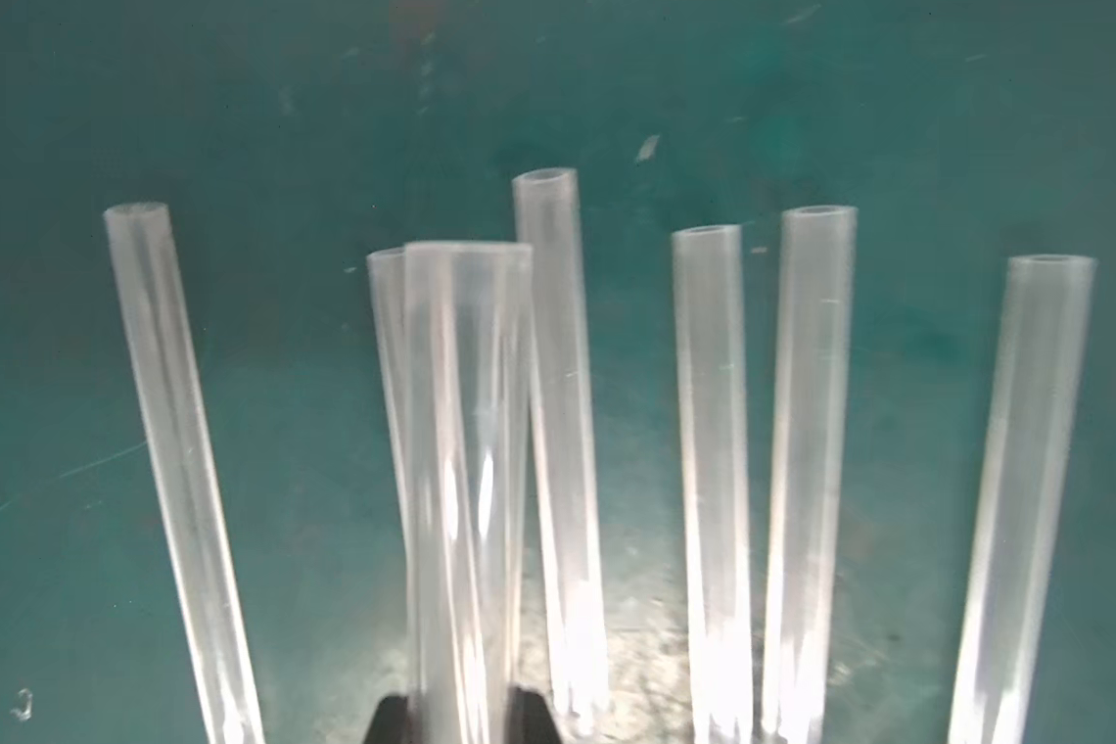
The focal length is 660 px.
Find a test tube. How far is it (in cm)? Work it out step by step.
Location: (1050, 282)
Endpoints: (976, 524), (1054, 535)
Span in pixels = √((1054 - 976)² + (535 - 524)²) = 79 px
True span ≈ 2.4 cm
Depth = focal length · true span / span in pixels = 660 · 2.4 / 79 = 20.1 cm
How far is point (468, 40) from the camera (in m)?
0.177
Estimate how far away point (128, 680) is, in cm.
18.3
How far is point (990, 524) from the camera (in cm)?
19.0
